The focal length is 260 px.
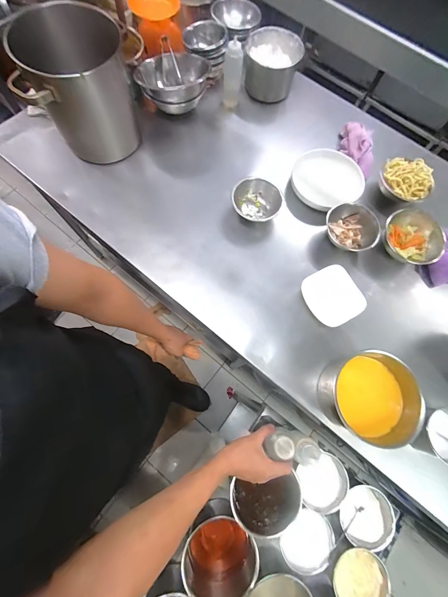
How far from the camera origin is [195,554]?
0.58 m

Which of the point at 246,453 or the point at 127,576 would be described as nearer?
the point at 127,576

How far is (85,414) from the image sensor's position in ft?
1.84

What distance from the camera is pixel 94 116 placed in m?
0.69

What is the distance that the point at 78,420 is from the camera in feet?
1.81

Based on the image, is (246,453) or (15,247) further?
(246,453)

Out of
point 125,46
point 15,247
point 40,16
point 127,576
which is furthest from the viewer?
point 125,46

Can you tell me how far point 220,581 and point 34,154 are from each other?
1.29 meters

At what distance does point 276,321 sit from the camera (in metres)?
0.72

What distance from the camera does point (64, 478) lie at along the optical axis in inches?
20.20

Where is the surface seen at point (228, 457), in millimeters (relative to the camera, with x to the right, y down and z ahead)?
(8, 299, 484)

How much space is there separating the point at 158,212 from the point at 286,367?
1.937 feet

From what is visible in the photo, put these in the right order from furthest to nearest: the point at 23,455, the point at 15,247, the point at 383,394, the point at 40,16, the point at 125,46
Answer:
the point at 125,46 → the point at 40,16 → the point at 383,394 → the point at 23,455 → the point at 15,247

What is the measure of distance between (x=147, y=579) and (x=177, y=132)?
3.496 ft

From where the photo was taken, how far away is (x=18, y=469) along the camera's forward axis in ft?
1.59

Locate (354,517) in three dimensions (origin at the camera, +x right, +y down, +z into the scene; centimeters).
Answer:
(30.6, 51.3, 60.3)

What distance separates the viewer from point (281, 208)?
2.536 ft

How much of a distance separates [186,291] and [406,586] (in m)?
1.89

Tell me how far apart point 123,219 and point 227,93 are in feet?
1.90

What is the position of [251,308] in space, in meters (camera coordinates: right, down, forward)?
(0.078, 0.028, 0.741)

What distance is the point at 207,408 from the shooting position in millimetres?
1416

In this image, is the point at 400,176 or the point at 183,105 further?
the point at 183,105

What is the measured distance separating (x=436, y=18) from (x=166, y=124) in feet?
2.34
